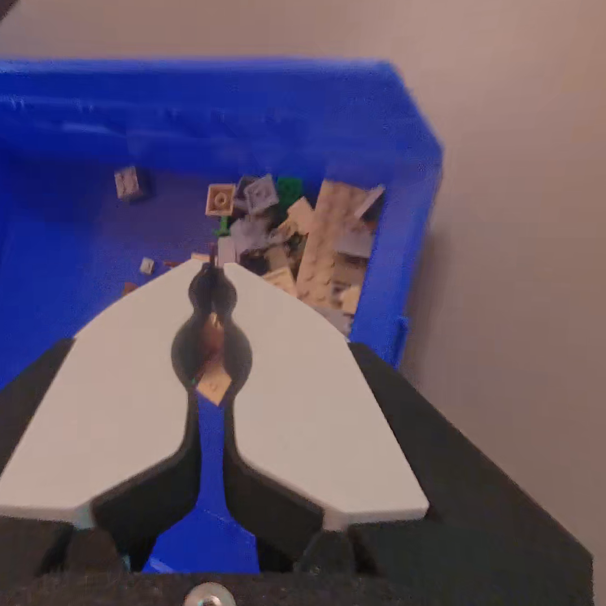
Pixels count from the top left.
The distance between the lens and the spot at (9, 275) is 296 millimetres.
The distance between the lens and the spot at (605, 33) is 212 millimetres.
The distance between the lens and the spot at (47, 542) is 54 millimetres.
The distance between the lens and the spot at (379, 382) is 90 millimetres.
The distance between the lens and the spot at (580, 34) is 214 millimetres.
The distance between the lens and the spot at (534, 279) is 214 millimetres.
Seen from the camera, the spot at (41, 280) lies at a depth of 287 millimetres.
